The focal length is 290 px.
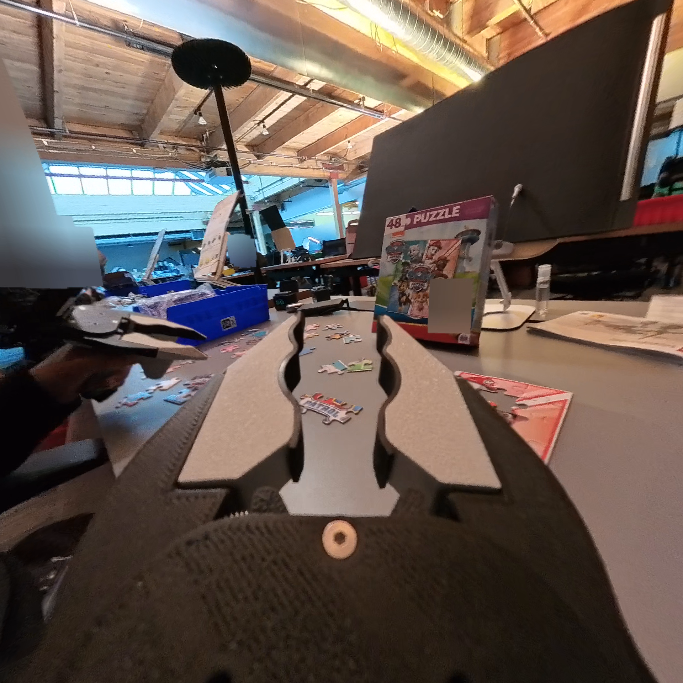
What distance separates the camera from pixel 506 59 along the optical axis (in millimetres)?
4167

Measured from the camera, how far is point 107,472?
316 millimetres

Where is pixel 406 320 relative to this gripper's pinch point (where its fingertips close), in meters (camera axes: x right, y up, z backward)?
(0.109, 0.020, -0.327)

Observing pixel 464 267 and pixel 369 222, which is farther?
pixel 369 222

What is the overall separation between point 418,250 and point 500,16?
16.144 ft

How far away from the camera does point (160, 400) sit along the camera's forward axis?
0.418 metres

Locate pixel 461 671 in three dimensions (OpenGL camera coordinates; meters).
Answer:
(0.016, -0.043, -0.037)

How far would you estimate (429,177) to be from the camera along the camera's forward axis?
537 mm

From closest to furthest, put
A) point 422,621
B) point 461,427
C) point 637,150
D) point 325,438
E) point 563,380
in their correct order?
point 422,621, point 461,427, point 325,438, point 563,380, point 637,150

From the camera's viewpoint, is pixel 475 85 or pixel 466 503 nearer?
pixel 466 503

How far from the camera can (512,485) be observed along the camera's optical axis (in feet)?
0.205

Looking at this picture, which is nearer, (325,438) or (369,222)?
(325,438)

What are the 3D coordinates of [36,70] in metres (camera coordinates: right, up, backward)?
(-3.643, 3.235, -3.422)

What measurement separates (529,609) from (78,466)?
0.499 meters

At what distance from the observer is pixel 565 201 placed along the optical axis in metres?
0.385

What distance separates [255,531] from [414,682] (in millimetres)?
30

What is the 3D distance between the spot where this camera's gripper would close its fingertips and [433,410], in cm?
8.4

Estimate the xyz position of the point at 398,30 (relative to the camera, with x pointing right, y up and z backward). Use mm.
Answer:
(521, 2820, -2598)

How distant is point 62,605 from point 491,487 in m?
0.079

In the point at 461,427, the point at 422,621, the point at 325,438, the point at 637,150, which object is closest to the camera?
the point at 422,621

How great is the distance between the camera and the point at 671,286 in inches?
96.83

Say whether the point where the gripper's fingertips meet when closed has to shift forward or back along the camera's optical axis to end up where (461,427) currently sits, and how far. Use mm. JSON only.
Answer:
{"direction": "back", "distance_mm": 77}

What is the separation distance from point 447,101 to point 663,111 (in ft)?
21.767

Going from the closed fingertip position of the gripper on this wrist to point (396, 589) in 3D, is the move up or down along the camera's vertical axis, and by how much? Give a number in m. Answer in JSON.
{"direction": "down", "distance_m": 0.053}

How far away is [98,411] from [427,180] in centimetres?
66.3

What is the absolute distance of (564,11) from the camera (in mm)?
3661

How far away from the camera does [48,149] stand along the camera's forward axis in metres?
4.431
